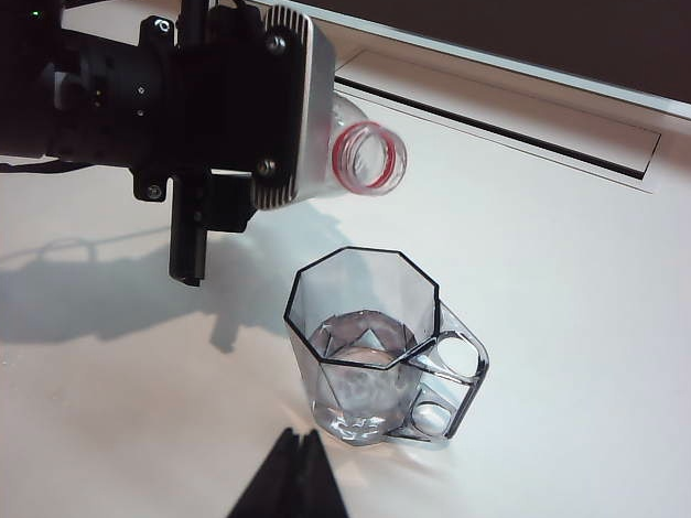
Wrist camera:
Looking through the camera, pixel (143,315) is about 378 mm away.
Straight-line distance, pixel (598,265) to pixel (440,168): 173 mm.
The vector from pixel (143,315) to pixel (486,183) has a length of 324 mm.
As far as I can tell, pixel (440,168) is 497 mm from the camera.
